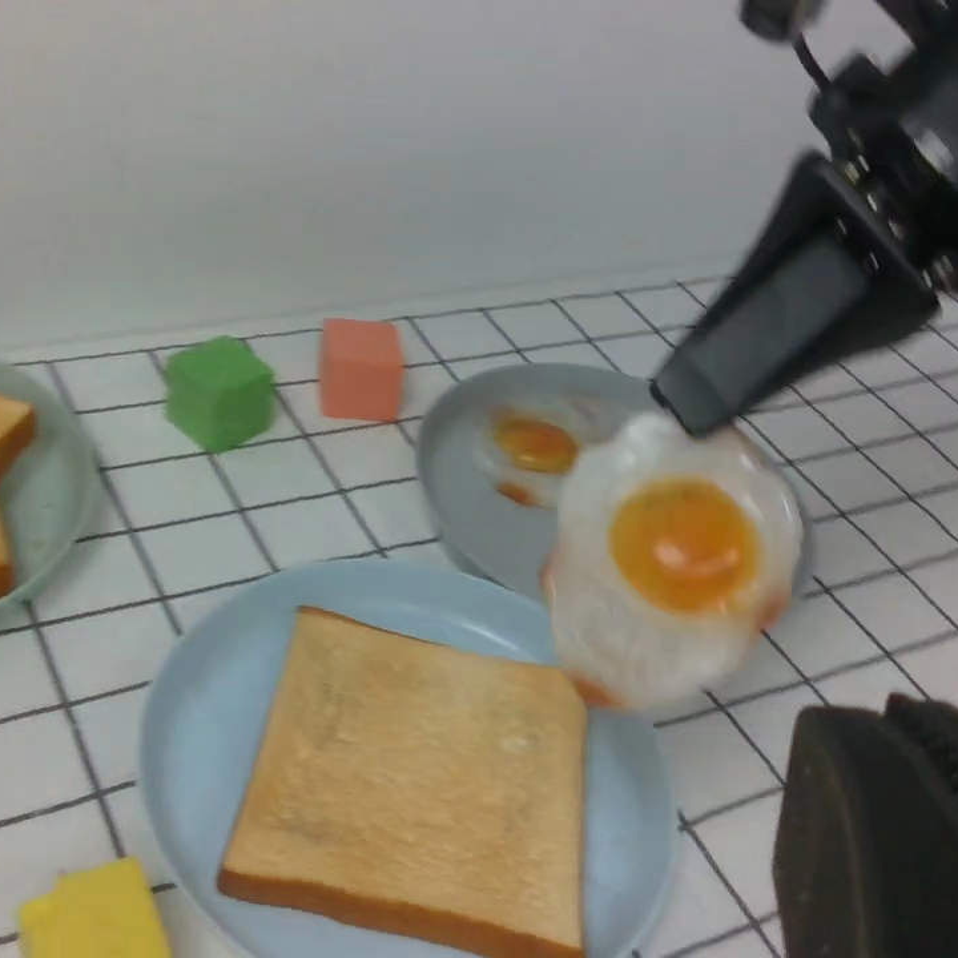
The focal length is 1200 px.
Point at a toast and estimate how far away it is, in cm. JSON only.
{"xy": [411, 829], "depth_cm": 40.2}
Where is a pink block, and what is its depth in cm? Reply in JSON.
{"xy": [358, 343], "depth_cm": 59.7}
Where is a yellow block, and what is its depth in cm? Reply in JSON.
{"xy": [104, 902], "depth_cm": 35.0}
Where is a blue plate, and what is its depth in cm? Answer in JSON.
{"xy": [417, 600], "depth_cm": 50.7}
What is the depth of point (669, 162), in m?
0.72
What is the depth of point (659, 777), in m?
0.45
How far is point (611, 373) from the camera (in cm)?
67.1
